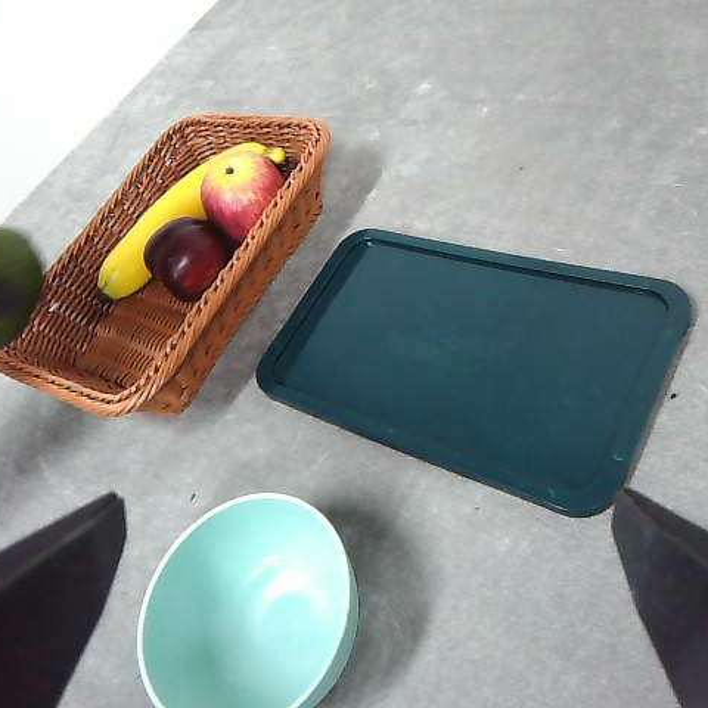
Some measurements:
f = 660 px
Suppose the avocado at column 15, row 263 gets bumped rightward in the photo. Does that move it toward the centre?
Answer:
yes
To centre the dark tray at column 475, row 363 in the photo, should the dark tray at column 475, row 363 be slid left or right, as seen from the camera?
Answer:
left
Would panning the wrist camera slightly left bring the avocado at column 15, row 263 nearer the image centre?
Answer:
yes
